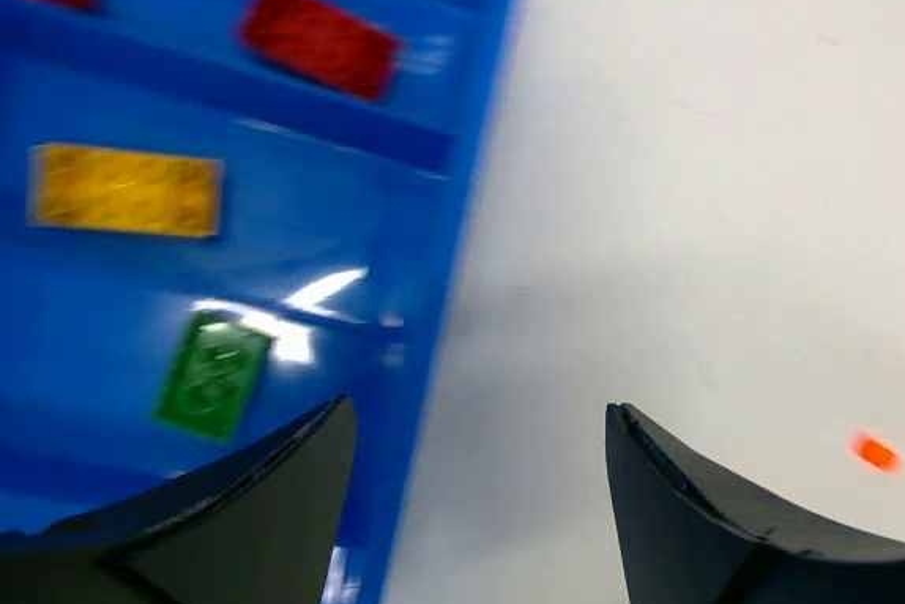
Would it be wrong to say the yellow plate at pixel x=85, y=186 is in the right half of the picture?
yes
In photo terms, if a rope tied to the yellow plate at pixel x=85, y=186 is pulled leftwards, does the yellow plate at pixel x=85, y=186 move toward the centre or away from the centre?
away from the centre
Someone directly behind the camera, looking where it looks, wants to face the small red lego at pixel x=295, y=29. Should they turn left or right?
left
